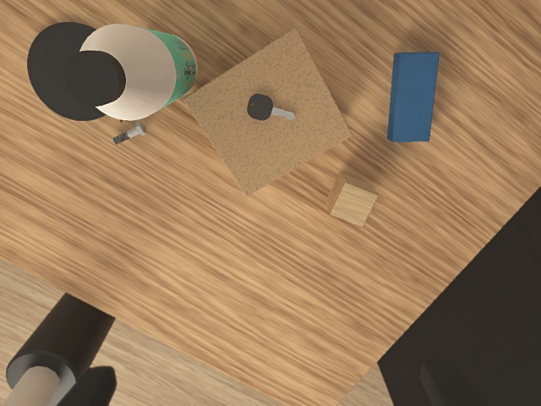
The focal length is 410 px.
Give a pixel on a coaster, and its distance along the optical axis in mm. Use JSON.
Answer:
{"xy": [51, 66], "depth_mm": 408}

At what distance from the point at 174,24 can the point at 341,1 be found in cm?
16.4

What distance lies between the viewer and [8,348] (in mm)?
1527

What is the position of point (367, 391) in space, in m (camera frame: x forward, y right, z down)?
(1.645, 0.386, 0.749)

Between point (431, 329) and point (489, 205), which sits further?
point (431, 329)

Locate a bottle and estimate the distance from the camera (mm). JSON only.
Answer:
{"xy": [134, 71], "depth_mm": 256}

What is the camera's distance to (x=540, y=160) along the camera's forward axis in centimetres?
46.0

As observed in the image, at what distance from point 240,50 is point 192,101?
0.09 m

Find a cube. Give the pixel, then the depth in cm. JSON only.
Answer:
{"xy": [351, 199], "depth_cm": 42.8}

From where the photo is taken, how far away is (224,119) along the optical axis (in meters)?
0.37

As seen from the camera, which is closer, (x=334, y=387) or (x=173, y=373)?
(x=334, y=387)

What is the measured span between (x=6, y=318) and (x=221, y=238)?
4.566 ft

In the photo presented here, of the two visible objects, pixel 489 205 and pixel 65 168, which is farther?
pixel 489 205

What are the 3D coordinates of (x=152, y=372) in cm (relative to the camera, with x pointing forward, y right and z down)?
(158.3, -45.2, 65.0)

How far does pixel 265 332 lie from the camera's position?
52.8 centimetres

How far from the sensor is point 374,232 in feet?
1.59

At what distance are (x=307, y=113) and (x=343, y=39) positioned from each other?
0.10 m

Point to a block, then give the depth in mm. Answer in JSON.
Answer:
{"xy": [412, 96], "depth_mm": 411}

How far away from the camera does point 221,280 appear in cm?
50.1

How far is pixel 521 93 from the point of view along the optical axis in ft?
1.43

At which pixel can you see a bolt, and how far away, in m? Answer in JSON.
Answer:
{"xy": [130, 133], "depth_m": 0.427}

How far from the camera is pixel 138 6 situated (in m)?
0.40

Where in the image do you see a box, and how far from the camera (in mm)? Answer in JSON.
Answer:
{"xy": [277, 134], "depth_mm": 377}
